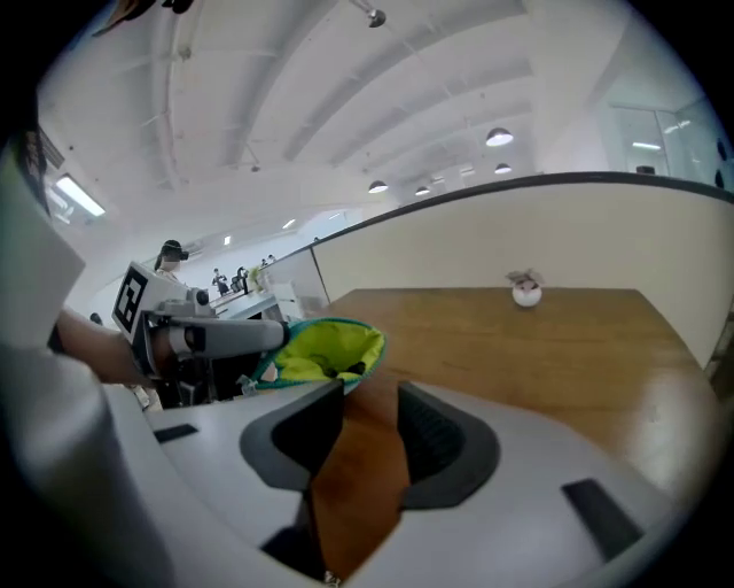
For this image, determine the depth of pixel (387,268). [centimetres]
65.1 centimetres, roughly.
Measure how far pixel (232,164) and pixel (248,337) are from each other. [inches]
It's about 183.5 inches.
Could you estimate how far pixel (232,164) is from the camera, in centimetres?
Looks like 257.2 centimetres.
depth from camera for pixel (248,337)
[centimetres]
11.8 centimetres.
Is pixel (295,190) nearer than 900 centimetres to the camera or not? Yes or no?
Yes.
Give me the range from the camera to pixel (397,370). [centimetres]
About 26.9 centimetres.
